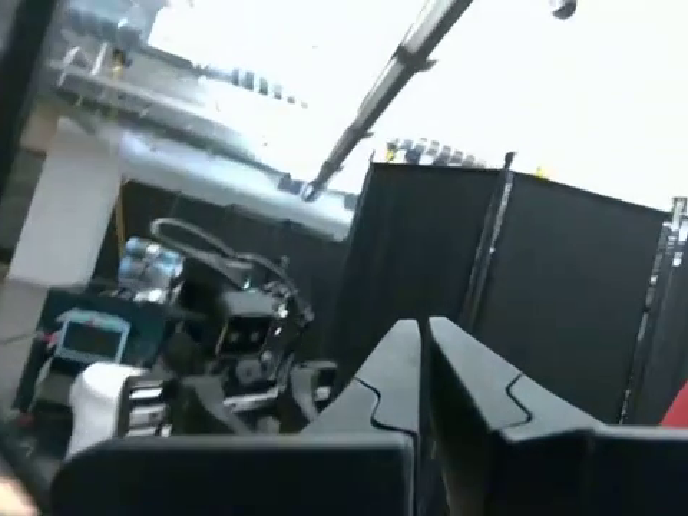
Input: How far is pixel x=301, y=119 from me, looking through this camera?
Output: 3.96 meters.
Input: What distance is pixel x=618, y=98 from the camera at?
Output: 2.84 meters.
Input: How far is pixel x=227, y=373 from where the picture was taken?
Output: 0.38 meters.
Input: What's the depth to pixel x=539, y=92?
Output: 3.03 meters.
